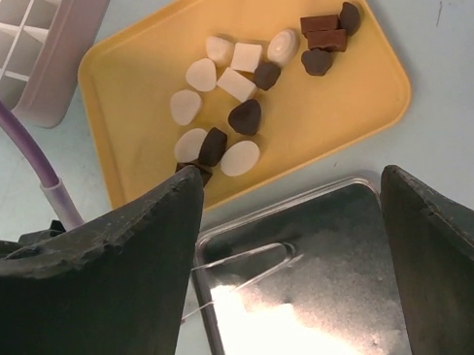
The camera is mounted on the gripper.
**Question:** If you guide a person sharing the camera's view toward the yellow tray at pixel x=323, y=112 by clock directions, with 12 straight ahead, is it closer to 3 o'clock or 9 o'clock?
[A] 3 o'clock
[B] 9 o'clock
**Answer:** [A] 3 o'clock

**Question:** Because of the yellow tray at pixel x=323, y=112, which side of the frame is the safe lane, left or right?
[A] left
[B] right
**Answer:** [A] left

